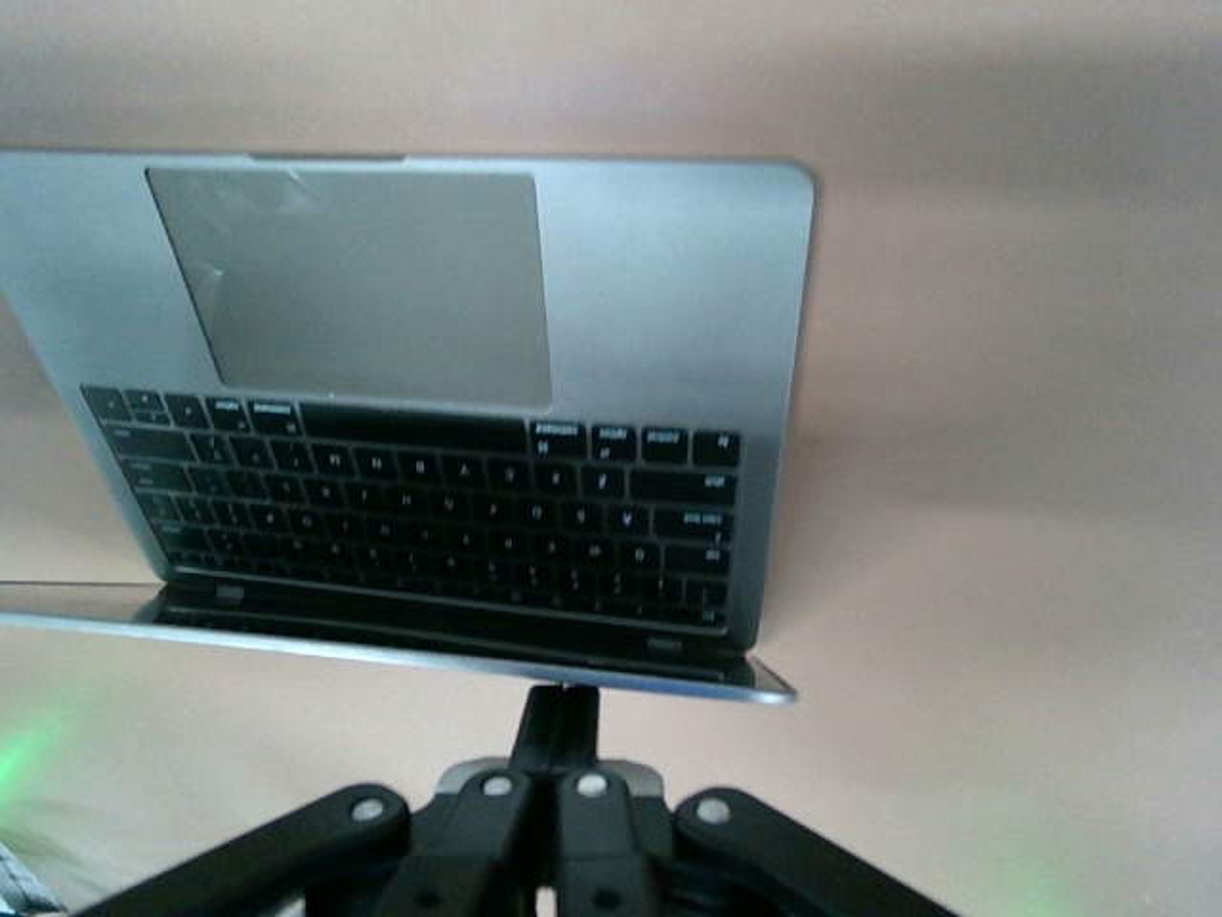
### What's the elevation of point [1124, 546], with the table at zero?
0 millimeters

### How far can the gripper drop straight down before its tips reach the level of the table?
138 millimeters

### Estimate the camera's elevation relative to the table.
234 millimeters

